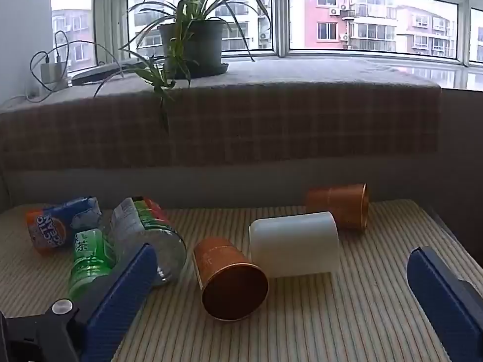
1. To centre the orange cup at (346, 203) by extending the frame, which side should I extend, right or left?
Right.
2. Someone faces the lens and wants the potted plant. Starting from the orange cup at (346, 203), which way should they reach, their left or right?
Right.
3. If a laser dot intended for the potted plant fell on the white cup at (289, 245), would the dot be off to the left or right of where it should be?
Right.
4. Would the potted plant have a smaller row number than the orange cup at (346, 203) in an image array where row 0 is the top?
Yes.
